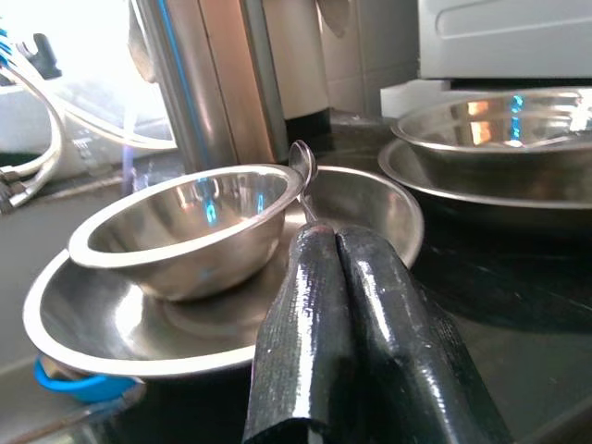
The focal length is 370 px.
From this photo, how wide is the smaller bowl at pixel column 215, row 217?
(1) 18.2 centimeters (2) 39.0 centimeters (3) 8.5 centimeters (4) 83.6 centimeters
3
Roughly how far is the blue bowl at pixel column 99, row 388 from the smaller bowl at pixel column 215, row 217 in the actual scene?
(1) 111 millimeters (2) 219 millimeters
1
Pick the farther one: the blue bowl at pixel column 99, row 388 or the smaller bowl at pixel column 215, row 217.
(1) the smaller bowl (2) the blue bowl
1
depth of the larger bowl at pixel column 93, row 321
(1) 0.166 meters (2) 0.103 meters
1
